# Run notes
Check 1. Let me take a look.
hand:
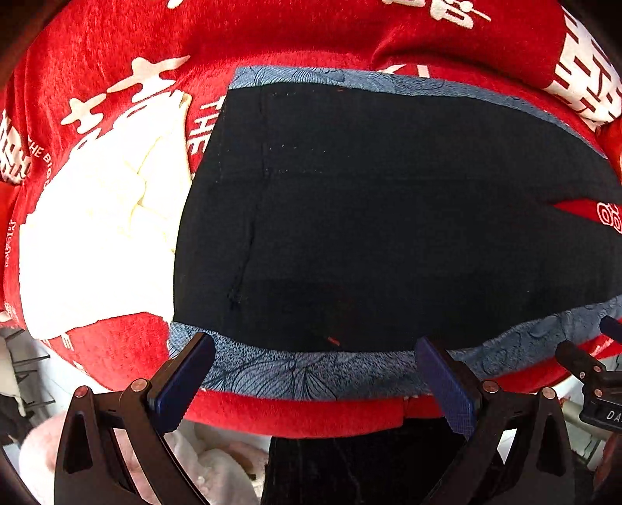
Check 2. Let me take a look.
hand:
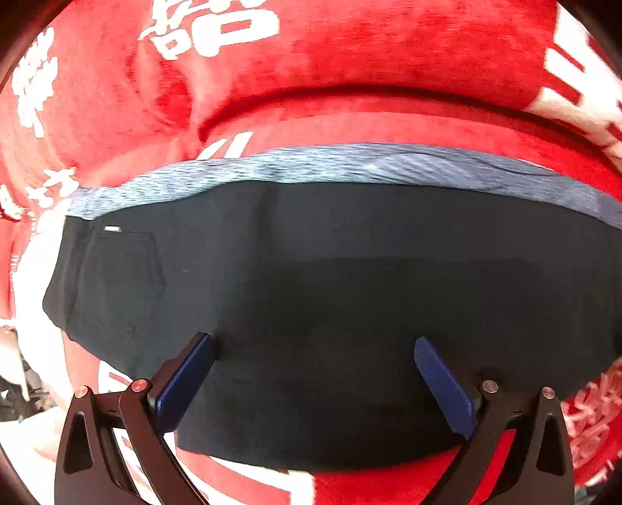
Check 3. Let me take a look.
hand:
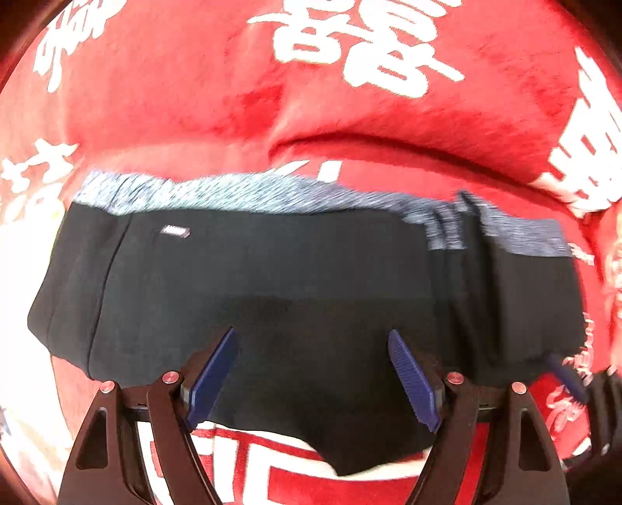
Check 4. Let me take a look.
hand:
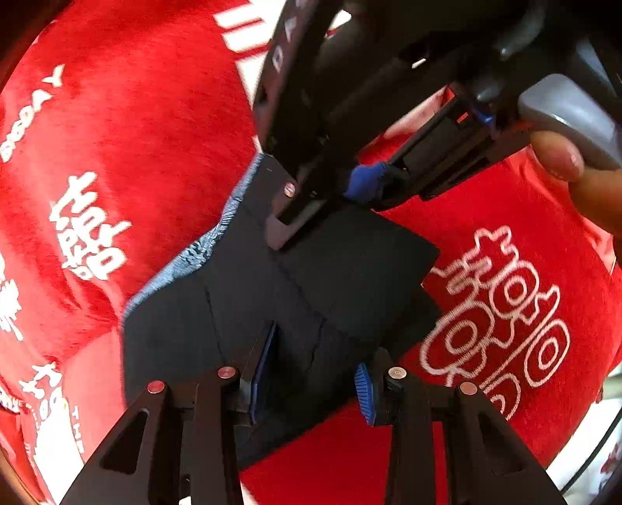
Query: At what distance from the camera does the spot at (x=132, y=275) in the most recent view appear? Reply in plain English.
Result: The spot at (x=132, y=275) in the most recent view has a depth from the camera of 25.0 cm.
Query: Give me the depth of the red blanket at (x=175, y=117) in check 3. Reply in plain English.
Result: The z-distance from the camera to the red blanket at (x=175, y=117) in check 3 is 19.7 cm.
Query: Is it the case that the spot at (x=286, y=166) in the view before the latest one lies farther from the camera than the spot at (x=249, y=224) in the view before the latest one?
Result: yes
